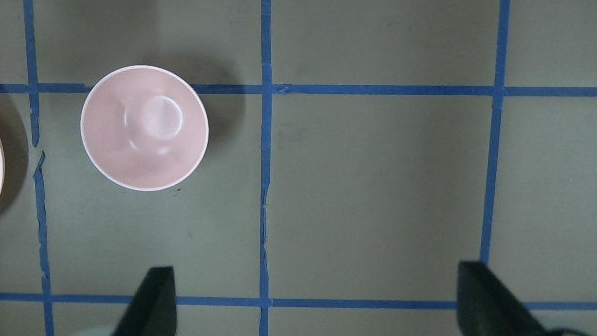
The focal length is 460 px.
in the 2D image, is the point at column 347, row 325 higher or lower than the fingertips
lower

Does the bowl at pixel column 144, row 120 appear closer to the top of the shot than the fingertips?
yes

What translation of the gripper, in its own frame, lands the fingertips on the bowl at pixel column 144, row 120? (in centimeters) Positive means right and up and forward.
-15.6, +1.0, +32.9

